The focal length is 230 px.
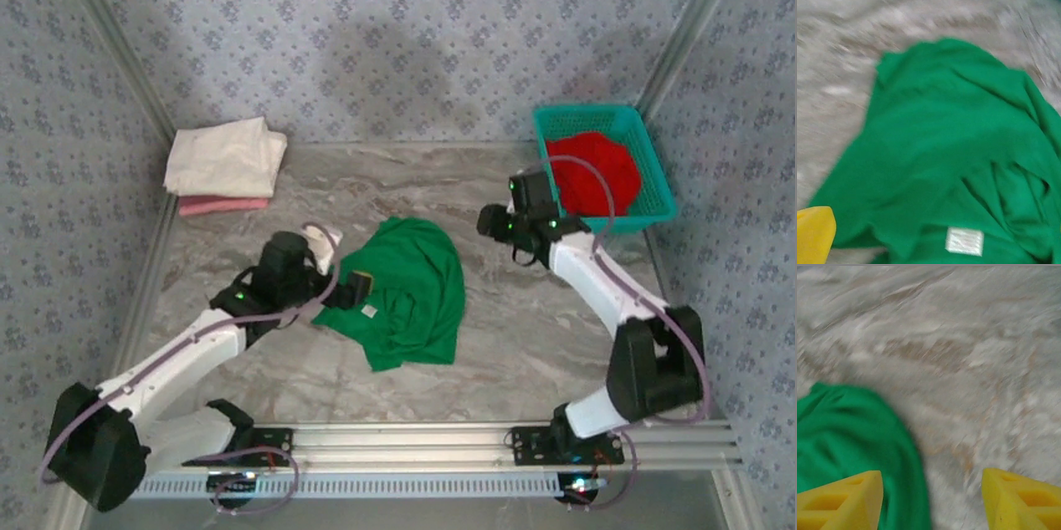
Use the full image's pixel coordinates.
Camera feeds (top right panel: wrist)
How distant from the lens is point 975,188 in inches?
8.88

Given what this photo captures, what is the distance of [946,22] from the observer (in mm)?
386

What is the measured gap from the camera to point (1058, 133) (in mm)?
274

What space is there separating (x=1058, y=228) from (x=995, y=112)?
0.464ft

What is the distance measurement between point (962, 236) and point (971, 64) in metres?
0.204

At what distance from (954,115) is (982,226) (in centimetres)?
12.0

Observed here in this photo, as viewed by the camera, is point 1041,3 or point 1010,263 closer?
point 1010,263

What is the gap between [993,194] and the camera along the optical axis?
8.80 inches

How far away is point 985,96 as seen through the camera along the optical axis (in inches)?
11.01

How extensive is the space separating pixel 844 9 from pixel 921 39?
133 mm

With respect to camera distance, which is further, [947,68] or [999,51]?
[999,51]

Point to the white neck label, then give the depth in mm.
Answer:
(964, 240), 209 mm

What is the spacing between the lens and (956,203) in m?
0.218

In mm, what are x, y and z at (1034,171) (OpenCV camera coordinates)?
(112, 43, 240)

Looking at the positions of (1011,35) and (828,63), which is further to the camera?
(1011,35)

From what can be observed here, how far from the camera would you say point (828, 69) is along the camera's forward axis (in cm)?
31.7

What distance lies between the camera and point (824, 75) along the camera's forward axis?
31.3cm

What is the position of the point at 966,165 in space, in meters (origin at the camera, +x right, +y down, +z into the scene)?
(0.038, 0.034, 0.237)
